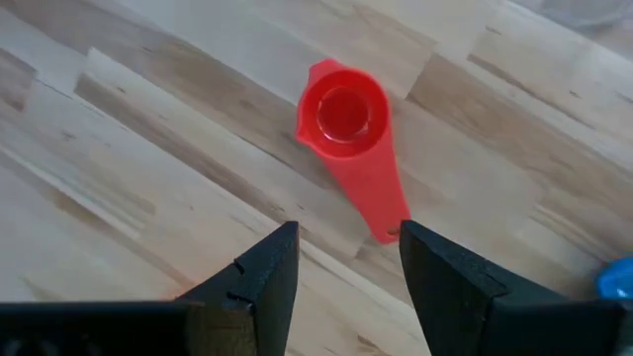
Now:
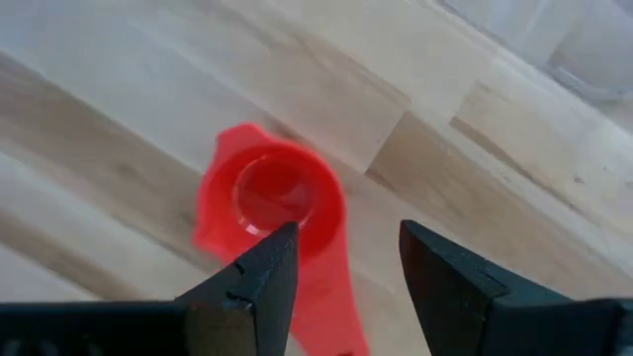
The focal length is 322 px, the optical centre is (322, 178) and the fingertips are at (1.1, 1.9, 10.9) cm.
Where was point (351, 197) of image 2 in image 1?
[395, 115]
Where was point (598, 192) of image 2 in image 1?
[592, 102]
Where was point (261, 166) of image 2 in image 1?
[337, 91]
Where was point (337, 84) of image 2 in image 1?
[384, 37]
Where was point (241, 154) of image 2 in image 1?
[326, 78]
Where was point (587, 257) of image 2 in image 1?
[584, 155]
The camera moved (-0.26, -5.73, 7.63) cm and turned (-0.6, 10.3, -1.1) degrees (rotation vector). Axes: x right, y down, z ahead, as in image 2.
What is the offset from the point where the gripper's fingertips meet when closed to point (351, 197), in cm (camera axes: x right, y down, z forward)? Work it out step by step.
In image 1: (395, 115)
Lens distortion: small
Corrected for the turn = (395, 115) rotated by (0.6, -10.3, 1.1) degrees = (337, 114)
Shift in y = 114 - 197 = -83 px
Pixels from centre = 114 - 178 = -64 px
Depth = (focal length * move down - pixels from centre * move ahead) / shift = (322 * (-5.73) - (-64) * 7.63) / (-83) = (-1845.06 - (-488.32)) / (-83) = -1356.74 / (-83) = 16.3 cm
Right of the camera = (x - centre x) * depth / focal length = (351 - 322) * 16.3 / 322 = 1.5 cm
Down from the camera = (y - centre y) * depth / focal length = (197 - 178) * 16.3 / 322 = 1.0 cm
From the fingertips = (right, down, depth) - fingertips = (1.5, 1.0, 16.3) - (1.1, 1.9, 10.9) = (0.4, -0.9, 5.4) cm
Between the fingers? no
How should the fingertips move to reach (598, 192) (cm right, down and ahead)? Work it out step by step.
In image 1: (592, 102)
Lens distortion: small
Corrected for the turn = (592, 102) rotated by (0.6, -10.3, 1.1) degrees = (507, 112)
Shift in x = 507 - 598 = -91 px
Pixels from centre = 507 - 322 = 185 px
Depth = (focal length * move right - pixels from centre * move ahead) / shift = (322 * (-0.26) - 185 * 7.63) / (-91) = (-83.72 - 1411.55) / (-91) = -1495.27 / (-91) = 16.4 cm
Right of the camera: about 14.3 cm
Down from the camera: about 0.7 cm
From the fingertips = (right, down, depth) - fingertips = (14.3, 0.7, 16.4) - (1.1, 1.9, 10.9) = (13.2, -1.2, 5.5) cm
Between the fingers? no
